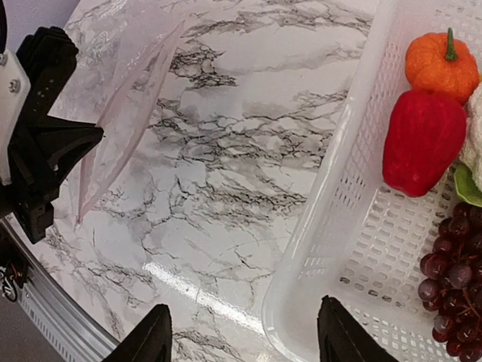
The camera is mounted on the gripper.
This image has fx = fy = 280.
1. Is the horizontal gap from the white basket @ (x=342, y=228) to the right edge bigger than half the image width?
no
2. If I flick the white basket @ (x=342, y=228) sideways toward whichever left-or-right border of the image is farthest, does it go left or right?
left
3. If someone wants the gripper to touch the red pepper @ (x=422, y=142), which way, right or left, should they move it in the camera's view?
right
